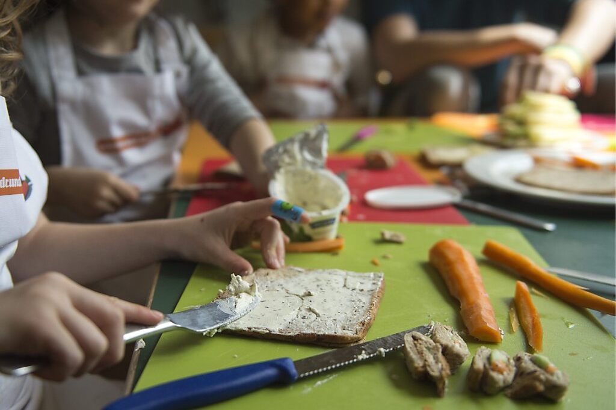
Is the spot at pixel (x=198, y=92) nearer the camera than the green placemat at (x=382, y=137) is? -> yes
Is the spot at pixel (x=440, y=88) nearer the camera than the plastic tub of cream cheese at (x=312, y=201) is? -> no
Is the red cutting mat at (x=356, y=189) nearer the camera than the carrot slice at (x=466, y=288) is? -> no
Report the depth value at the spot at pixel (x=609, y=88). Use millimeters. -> Approximately 1363 mm.
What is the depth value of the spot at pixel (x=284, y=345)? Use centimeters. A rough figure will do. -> Roughly 56 cm.
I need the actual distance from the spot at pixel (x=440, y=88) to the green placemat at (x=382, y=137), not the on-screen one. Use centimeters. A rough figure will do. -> My estimate is 30 cm.
